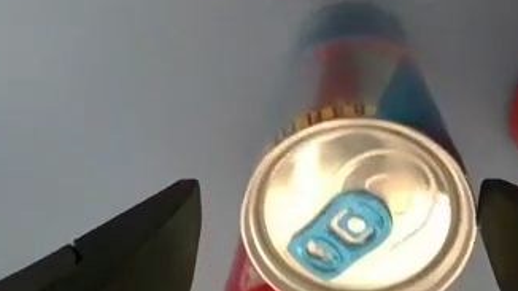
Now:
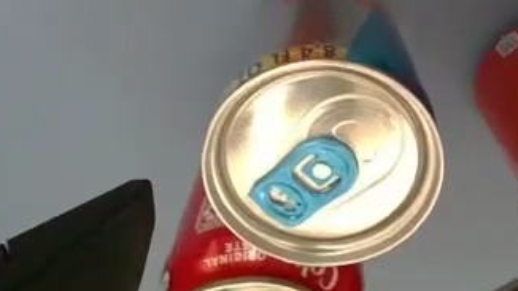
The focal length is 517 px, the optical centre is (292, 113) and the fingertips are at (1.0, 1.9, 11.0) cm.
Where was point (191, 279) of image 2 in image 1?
out of view
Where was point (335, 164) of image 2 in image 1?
[369, 217]
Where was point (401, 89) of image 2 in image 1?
[428, 143]
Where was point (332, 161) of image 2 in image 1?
[366, 214]
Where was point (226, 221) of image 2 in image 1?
[266, 277]
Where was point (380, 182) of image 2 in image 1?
[415, 233]
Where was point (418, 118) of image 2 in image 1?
[448, 169]
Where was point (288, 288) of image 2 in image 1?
out of view
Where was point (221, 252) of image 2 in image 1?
out of view
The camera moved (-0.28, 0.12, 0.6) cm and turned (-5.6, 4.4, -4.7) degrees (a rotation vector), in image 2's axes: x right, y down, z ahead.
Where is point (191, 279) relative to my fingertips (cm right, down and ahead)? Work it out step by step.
Same point in image 1: out of view, so can't triangulate
Depth ≈ 14.2 cm
Right of the camera = (x − centre x) × depth ÷ focal length = (191 − 292) × 14.2 ÷ 517 = -2.8 cm
Down from the camera = (y − centre y) × depth ÷ focal length = (279 − 113) × 14.2 ÷ 517 = 4.6 cm
From the fingertips = (right, down, depth) − fingertips = (-2.8, 4.6, 14.2) − (1.0, 1.9, 11.0) = (-3.8, 2.7, 3.2) cm
Is that point where the fingertips would close? no
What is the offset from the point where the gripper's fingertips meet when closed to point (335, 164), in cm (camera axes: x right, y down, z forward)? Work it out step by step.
Same point in image 1: (369, 217)
Lens distortion: small
Corrected for the turn = (369, 217) rotated by (5.6, -4.4, 4.7) degrees = (321, 169)
Shift in x = 321 − 335 = -14 px
Pixels from centre = 321 − 292 = 29 px
Depth = (focal length × move right − pixels from centre × move ahead) ÷ shift = (517 × (-0.28) − 29 × 0.6) ÷ (-14) = (-144.76 − 17.4) ÷ (-14) = -162.16 ÷ (-14) = 11.6 cm
Right of the camera = (x − centre x) × depth ÷ focal length = (335 − 292) × 11.6 ÷ 517 = 1.0 cm
Down from the camera = (y − centre y) × depth ÷ focal length = (164 − 113) × 11.6 ÷ 517 = 1.1 cm
From the fingertips = (right, down, depth) − fingertips = (1.0, 1.1, 11.6) − (1.0, 1.9, 11.0) = (0.0, -0.8, 0.6) cm
Is that point where the fingertips would close? maybe
